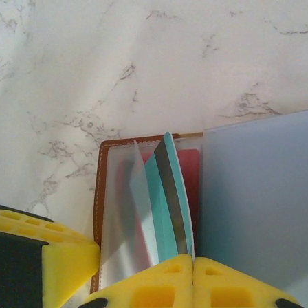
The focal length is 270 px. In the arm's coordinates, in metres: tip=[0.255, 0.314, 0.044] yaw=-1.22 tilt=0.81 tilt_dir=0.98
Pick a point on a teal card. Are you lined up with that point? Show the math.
Teal card: at (171, 199)
Going straight down, the gripper lands at: (222, 262)
Offset right in the image: about -0.011 m
Offset up in the image: about 0.025 m
Image right, in the arm's axes = (cos(yaw), sin(yaw)) = (cos(-1.22), sin(-1.22)) = (0.344, -0.939)
Image up, in the arm's axes = (-sin(yaw), cos(yaw)) = (0.939, 0.344)
Move = offset right * image right + offset up * image up = -0.011 * (0.344, -0.939) + 0.025 * (0.939, 0.344) = (0.020, 0.019) m
New position = tip + move = (0.255, 0.314) + (0.020, 0.019) = (0.275, 0.333) m
Length of the move = sqrt(0.020^2 + 0.019^2) = 0.028 m
Lined up (within 0.02 m)? 0.028 >= 0.02, so no
